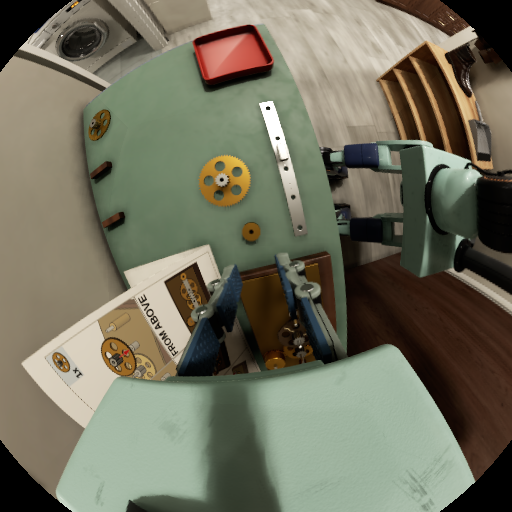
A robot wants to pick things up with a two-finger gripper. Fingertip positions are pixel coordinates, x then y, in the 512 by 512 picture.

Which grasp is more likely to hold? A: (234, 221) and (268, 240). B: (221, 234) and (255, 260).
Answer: A

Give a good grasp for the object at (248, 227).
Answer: [[235, 226], [267, 234]]

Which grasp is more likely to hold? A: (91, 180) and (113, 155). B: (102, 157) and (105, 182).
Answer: B

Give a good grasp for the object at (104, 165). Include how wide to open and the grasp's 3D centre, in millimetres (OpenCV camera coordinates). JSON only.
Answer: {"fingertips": [[101, 162], [104, 178]], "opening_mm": 35, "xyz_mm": [-282, -157, 244]}

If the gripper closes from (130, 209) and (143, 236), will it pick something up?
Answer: No

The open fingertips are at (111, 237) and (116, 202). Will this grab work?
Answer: No

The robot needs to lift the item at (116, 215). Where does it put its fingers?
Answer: [[112, 211], [117, 228]]

